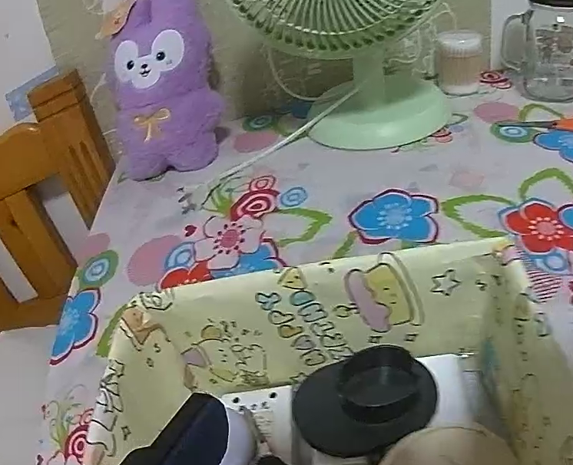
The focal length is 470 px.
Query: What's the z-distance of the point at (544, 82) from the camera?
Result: Somewhere near 491 mm.
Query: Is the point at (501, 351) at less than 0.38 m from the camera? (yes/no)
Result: yes
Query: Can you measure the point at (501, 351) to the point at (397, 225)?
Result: 192 mm or so.
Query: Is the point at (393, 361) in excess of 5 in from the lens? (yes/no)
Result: yes
